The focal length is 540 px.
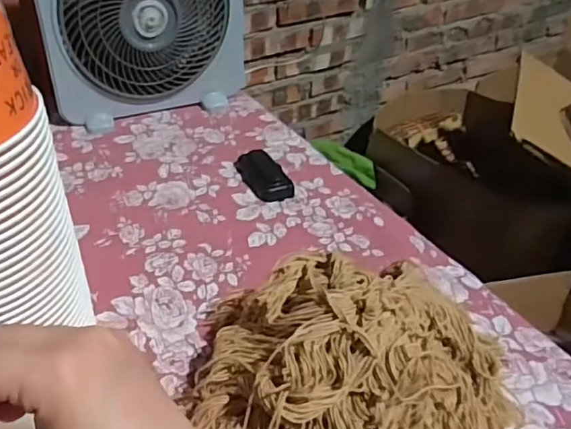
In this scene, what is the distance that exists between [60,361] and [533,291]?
1.031 meters

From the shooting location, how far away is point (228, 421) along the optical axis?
0.436m

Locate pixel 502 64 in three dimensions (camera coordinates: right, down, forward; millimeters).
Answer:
(658, -466, 1796)

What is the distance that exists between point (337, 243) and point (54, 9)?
526 millimetres

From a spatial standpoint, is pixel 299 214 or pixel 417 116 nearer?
pixel 299 214

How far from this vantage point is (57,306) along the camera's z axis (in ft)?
1.522

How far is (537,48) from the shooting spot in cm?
194.3

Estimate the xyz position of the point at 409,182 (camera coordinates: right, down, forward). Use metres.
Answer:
(0.279, -0.075, 1.317)

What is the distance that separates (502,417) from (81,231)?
1.617 feet

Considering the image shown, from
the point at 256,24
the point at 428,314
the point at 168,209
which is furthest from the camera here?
the point at 256,24

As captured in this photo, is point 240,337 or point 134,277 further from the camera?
point 134,277

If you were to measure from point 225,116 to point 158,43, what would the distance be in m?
0.166

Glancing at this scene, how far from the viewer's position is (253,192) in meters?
0.745

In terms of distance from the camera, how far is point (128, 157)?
31.57 inches

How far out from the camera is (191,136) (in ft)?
2.840

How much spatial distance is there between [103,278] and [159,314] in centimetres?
8.6

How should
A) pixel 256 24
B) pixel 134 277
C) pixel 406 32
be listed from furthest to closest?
pixel 406 32, pixel 256 24, pixel 134 277

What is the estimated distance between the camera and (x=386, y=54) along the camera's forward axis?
1511 millimetres

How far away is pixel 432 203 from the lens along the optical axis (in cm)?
128.0

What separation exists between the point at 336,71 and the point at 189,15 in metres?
0.651

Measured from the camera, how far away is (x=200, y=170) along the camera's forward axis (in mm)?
788

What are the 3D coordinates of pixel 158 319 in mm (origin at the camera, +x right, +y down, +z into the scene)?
(-137, 112, 561)

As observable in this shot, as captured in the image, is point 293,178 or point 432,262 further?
point 293,178
